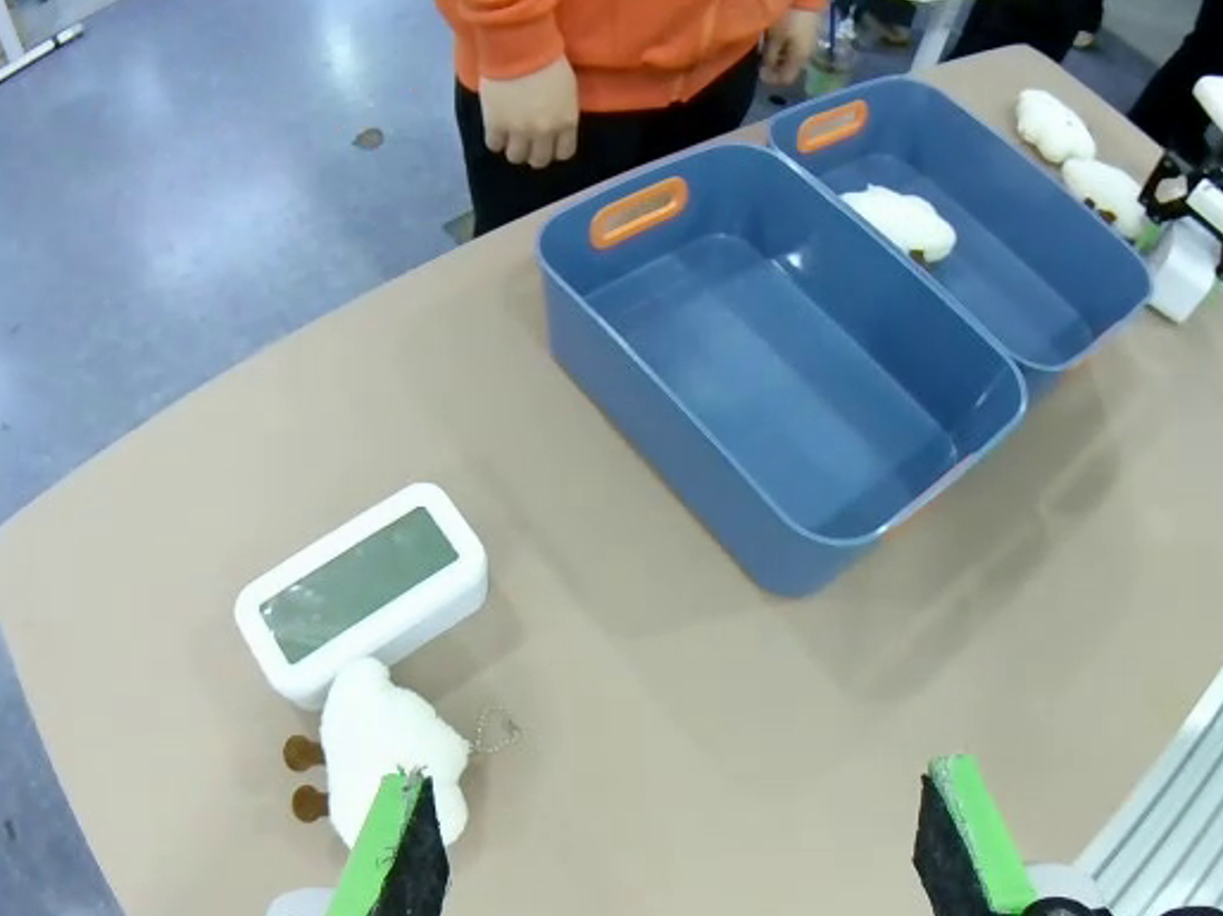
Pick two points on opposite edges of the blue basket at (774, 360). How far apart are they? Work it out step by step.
True size ≈ 29.1 cm
Opposite edges: (622, 181), (916, 508)
Apparent size = √((916 - 622)² + (508 - 181)²) = 440 px
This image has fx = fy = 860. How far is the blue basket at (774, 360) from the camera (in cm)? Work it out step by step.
Distance = focal length · true size / apparent size = 860 · 29.1 / 440 = 56.9 cm
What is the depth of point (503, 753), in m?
0.46
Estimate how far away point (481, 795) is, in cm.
44.9
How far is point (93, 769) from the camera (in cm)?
41.5
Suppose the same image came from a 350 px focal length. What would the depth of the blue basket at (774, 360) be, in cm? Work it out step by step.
Distance = focal length · true size / apparent size = 350 · 29.1 / 440 = 23.1 cm
